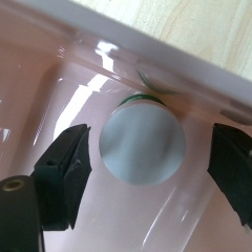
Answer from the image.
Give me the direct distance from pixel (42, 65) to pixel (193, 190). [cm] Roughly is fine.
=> 14 centimetres
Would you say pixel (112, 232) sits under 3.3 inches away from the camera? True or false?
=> false
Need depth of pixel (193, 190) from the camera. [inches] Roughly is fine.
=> 7 inches
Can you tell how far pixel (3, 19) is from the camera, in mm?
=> 150 millimetres
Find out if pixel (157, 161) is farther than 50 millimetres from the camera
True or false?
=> true
